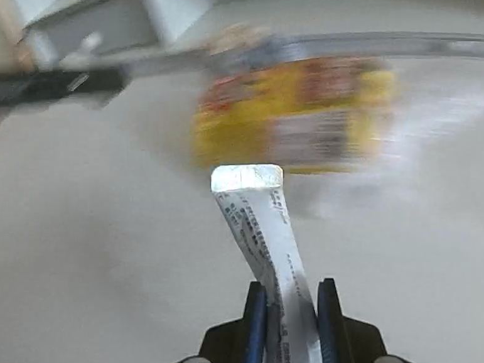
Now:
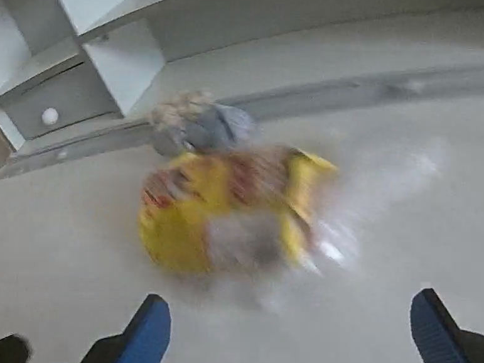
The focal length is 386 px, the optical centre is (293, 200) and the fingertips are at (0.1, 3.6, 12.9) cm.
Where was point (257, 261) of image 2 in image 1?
[320, 158]
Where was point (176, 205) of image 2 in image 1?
[239, 107]
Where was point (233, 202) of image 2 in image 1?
[302, 101]
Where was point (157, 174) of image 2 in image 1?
[216, 85]
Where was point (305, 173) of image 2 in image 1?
[378, 78]
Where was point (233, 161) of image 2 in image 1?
[305, 66]
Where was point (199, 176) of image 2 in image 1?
[267, 79]
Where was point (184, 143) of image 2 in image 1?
[243, 64]
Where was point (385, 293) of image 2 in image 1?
[429, 214]
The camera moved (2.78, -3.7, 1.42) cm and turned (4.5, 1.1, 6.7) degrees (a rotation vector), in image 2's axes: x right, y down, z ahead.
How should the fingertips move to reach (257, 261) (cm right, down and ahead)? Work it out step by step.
Same point in image 1: (320, 158)
Lens distortion: small
Without the rotation = (320, 158) rotated by (-4.5, -1.1, -6.7) degrees = (309, 186)
Disparity in y = 186 - 261 = -75 px
Pixels from centre = 186 - 200 = -14 px
Depth = (focal length * move down - pixels from centre * move ahead) / disparity = (386 * (-3.7) - (-14) * 1.42) / (-75) = (-1428.2 - (-19.88)) / (-75) = -1408.32 / (-75) = 18.8 cm
Right of the camera = (x - centre x) * depth / focal length = (257 - 293) * 18.8 / 386 = -1.8 cm
Down from the camera = (y - centre y) * depth / focal length = (261 - 200) * 18.8 / 386 = 3.0 cm
From the fingertips = (right, down, depth) - fingertips = (-1.8, 3.0, 18.8) - (0.1, 3.6, 12.9) = (-1.9, -0.6, 5.9) cm
Between the fingers? no
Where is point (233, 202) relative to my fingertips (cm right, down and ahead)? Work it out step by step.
Same point in image 1: (302, 101)
Lens distortion: small
Without the rotation = (302, 101) rotated by (-4.5, -1.1, -6.7) degrees = (285, 133)
Disparity in y = 133 - 202 = -69 px
Pixels from centre = 133 - 200 = -67 px
Depth = (focal length * move down - pixels from centre * move ahead) / disparity = (386 * (-3.7) - (-67) * 1.42) / (-69) = (-1428.2 - (-95.14)) / (-69) = -1333.06 / (-69) = 19.3 cm
Right of the camera = (x - centre x) * depth / focal length = (233 - 293) * 19.3 / 386 = -3.0 cm
Down from the camera = (y - centre y) * depth / focal length = (202 - 200) * 19.3 / 386 = 0.1 cm
From the fingertips = (right, down, depth) - fingertips = (-3.0, 0.1, 19.3) - (0.1, 3.6, 12.9) = (-3.1, -3.5, 6.4) cm
Between the fingers? no
